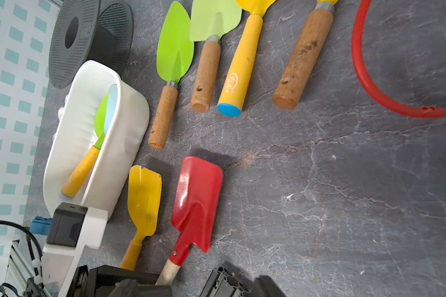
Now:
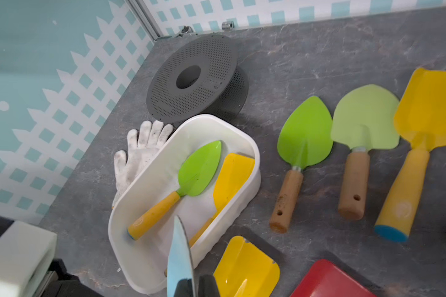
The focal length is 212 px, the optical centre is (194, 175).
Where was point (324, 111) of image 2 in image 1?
[184, 14]
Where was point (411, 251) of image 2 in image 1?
[257, 120]
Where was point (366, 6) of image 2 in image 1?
out of view
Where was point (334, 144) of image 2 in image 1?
[196, 44]
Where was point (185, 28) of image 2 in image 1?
out of view
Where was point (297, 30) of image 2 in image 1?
out of view
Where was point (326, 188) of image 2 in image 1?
hidden
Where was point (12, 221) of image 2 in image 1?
moved
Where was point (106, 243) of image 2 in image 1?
hidden
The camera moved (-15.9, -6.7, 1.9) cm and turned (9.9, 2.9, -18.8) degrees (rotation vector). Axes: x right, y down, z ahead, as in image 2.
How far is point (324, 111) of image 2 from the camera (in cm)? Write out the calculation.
In image 1: (184, 14)
Lens distortion: small, but non-square pixels can throw off triangulation
Estimated depth ≈ 30.7 cm
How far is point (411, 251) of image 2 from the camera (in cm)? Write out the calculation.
In image 1: (257, 120)
Lens distortion: small
Without the rotation = (257, 120) rotated by (-9.9, -2.9, 18.8) degrees = (252, 178)
Disparity in x = 252 − 411 = -159 px
Pixels from centre = 252 − 194 = 58 px
Depth = (focal length × move right − pixels from centre × move ahead) ÷ disparity = (212 × (-15.9) − 58 × 1.9) ÷ (-159) = (-3370.8 − 110.2) ÷ (-159) = -3481 ÷ (-159) = 21.9 cm
